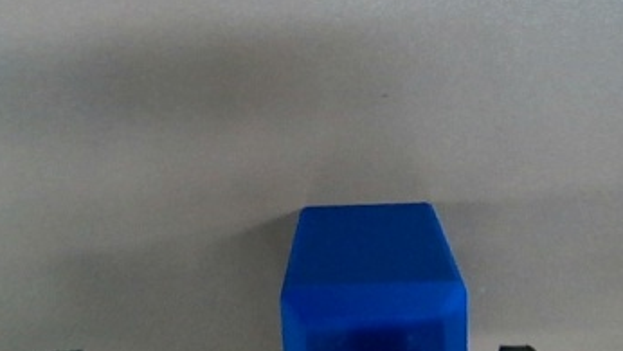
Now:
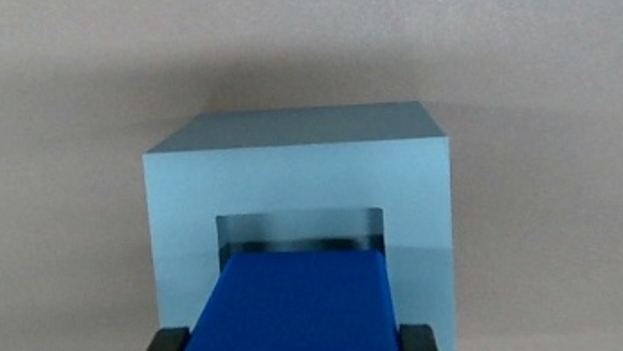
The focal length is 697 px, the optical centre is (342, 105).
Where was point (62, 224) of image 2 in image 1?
out of view
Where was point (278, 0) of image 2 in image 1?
out of view
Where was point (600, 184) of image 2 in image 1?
out of view
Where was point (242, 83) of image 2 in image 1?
out of view
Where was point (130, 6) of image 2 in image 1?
out of view
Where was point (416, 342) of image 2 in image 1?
on the gripper
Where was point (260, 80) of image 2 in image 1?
out of view
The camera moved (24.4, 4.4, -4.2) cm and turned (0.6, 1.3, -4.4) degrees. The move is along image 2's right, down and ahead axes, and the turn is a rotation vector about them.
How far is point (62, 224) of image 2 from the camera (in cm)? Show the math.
In image 1: out of view, so can't triangulate
Depth by eye: about 28.9 cm
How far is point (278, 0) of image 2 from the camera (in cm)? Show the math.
In image 1: out of view, so can't triangulate
Depth by eye: about 27.6 cm
